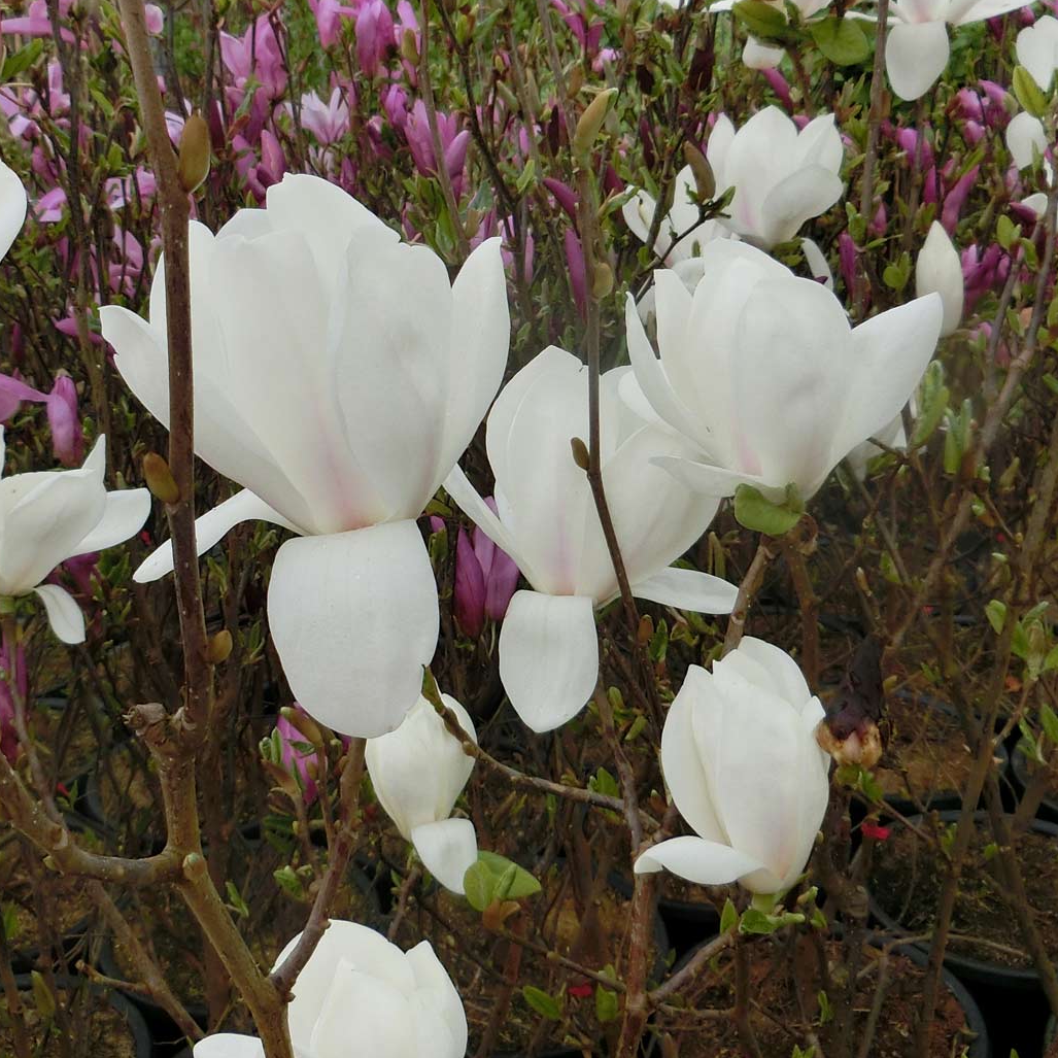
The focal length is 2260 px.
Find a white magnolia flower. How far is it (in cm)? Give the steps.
Pixel: (329, 424)
Edge pixels: (296, 174), (366, 735)
Apparent size = sqrt((366 - 296)^2 + (735 - 174)^2) = 565 px
Actual size: about 16.4 cm
Depth = focal length * actual size / apparent size = 2260 * 16.4 / 565 = 65.6 cm
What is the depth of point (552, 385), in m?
0.759
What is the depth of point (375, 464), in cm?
65.6
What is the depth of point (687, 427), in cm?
75.6
